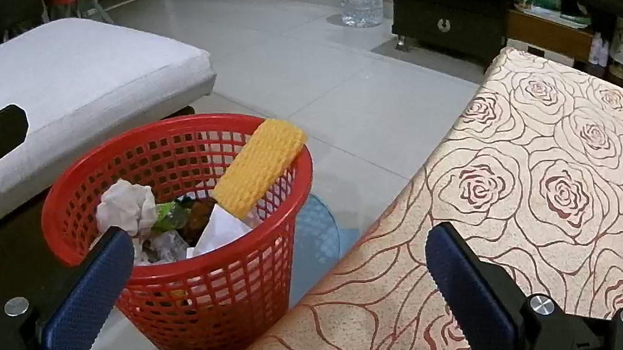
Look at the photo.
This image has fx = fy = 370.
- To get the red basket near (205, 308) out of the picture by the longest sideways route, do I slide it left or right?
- right
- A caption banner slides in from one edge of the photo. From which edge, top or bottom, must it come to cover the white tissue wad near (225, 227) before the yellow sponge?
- bottom
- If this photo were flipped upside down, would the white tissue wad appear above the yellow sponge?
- yes
